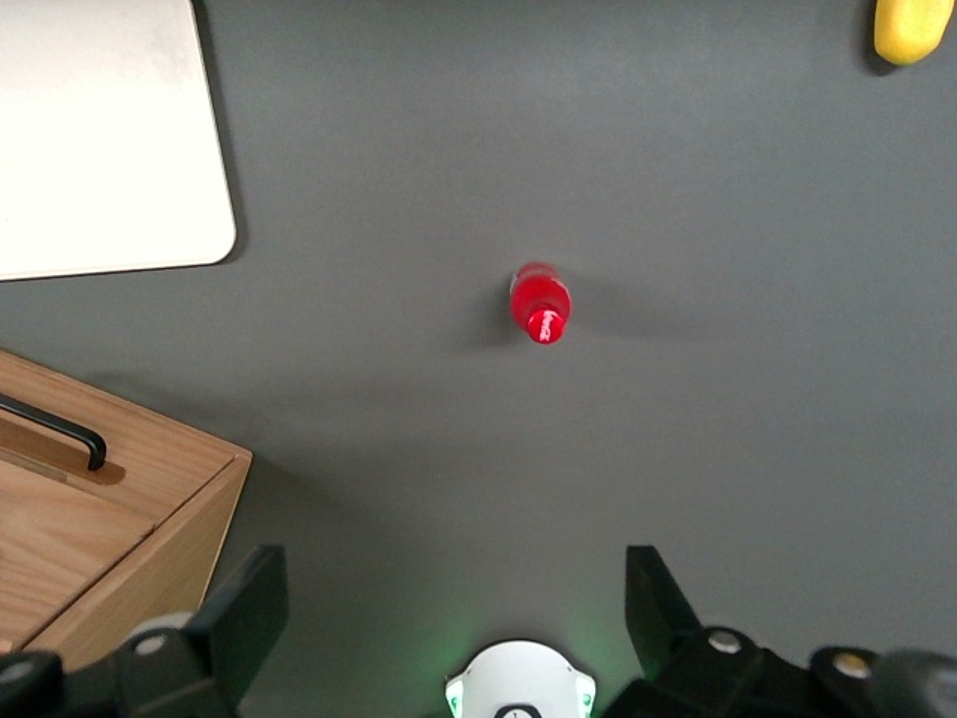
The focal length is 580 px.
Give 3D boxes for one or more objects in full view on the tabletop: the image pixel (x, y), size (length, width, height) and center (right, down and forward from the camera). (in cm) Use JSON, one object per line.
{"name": "red bottle", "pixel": [540, 301], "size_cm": [4.9, 3.6, 19.3], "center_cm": [5.2, -5.7, 50.8]}

